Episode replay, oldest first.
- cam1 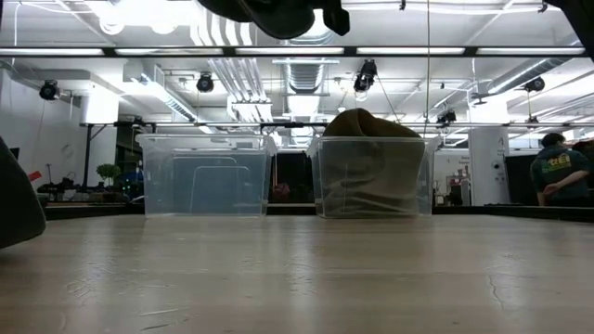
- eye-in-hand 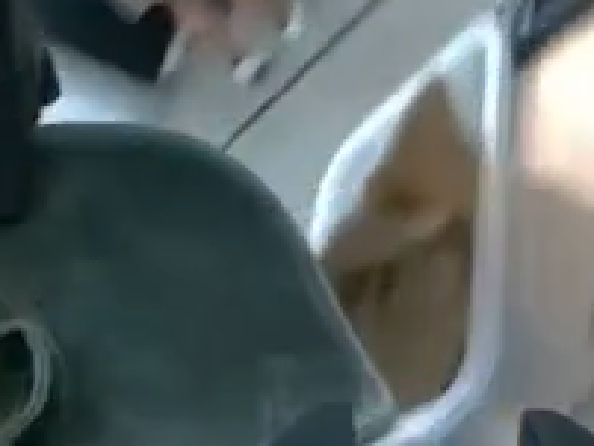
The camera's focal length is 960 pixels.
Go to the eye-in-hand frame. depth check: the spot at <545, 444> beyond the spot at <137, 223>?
nope
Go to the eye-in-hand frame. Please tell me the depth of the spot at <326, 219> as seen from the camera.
It's 651 mm away.
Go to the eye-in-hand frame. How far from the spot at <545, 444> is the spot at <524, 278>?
About 408 mm apart.
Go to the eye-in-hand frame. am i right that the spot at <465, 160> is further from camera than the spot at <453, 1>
nope
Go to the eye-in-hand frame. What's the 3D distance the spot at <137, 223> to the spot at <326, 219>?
I get 378 mm.
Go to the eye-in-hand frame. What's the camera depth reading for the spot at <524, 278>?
Depth: 488 mm.
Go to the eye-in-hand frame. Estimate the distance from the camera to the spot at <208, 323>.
266 mm from the camera.
